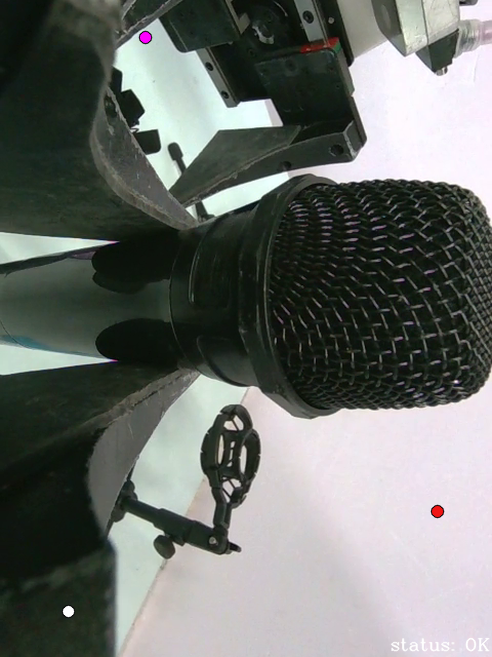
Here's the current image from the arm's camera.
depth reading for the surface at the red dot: 593 millimeters.
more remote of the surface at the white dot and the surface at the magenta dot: The surface at the magenta dot.
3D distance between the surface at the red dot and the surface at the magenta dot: 708 millimeters.
